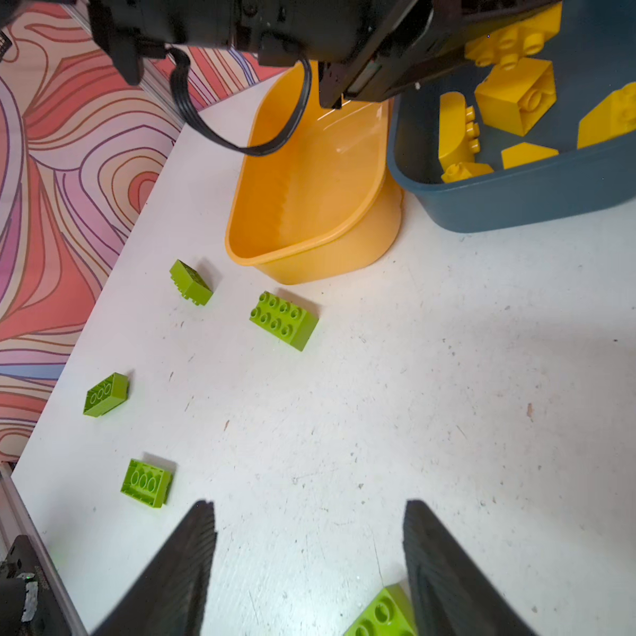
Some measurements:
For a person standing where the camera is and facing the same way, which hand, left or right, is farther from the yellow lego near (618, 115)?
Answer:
Left
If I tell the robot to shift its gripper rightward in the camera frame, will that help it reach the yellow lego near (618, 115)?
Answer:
Yes
